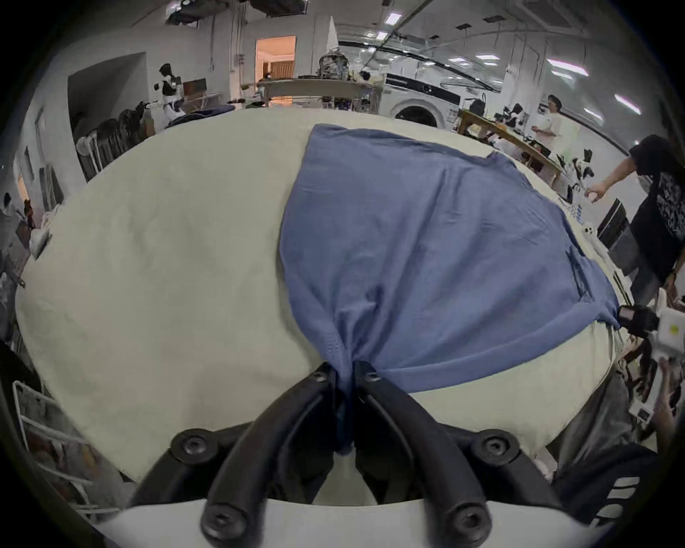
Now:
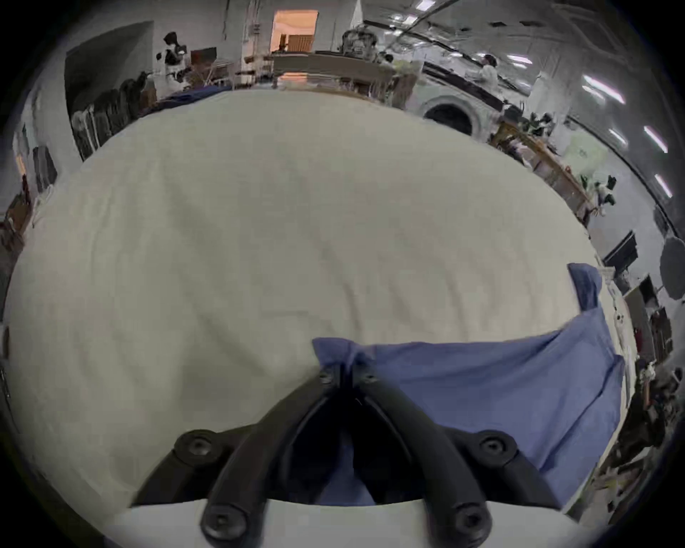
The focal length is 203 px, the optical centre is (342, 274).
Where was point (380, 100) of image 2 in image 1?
[360, 112]
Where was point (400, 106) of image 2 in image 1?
[377, 114]
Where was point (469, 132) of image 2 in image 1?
[437, 127]
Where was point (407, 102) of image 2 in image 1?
[378, 110]
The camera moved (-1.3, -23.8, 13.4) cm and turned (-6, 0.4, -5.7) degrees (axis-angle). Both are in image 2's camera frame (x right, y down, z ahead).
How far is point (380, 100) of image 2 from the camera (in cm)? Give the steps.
Same point in image 1: (360, 112)
Lens distortion: too large to triangulate
Depth by eye ≈ 107.6 cm
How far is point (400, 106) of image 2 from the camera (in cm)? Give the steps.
Same point in image 1: (377, 114)
Lens distortion: too large to triangulate
Depth by eye ≈ 94.9 cm
